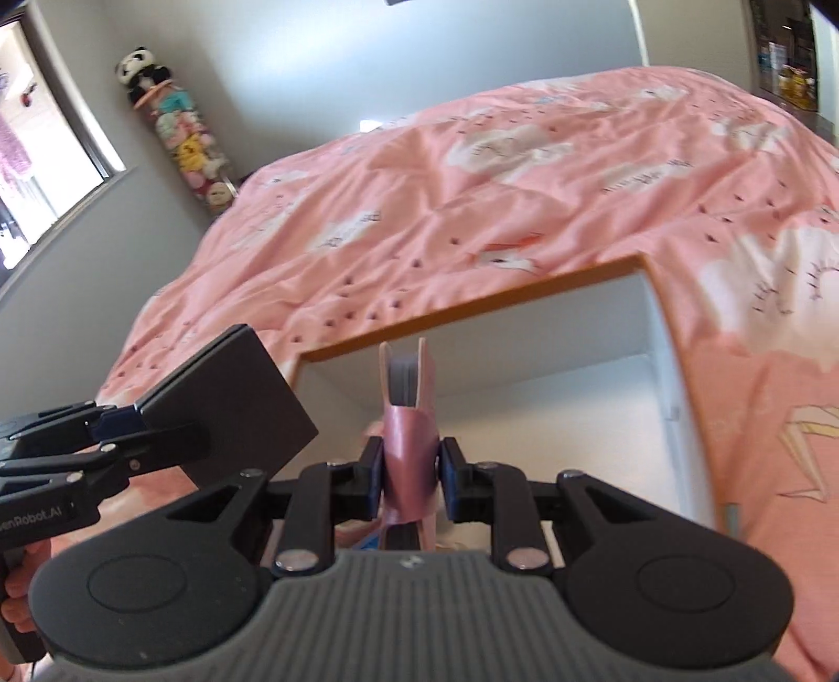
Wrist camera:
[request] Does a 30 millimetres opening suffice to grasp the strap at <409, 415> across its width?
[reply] Yes
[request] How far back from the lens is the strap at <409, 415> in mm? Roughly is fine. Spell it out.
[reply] One hundred twenty-six millimetres
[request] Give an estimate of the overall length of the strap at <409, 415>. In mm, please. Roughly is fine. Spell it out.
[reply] Fifty-seven millimetres
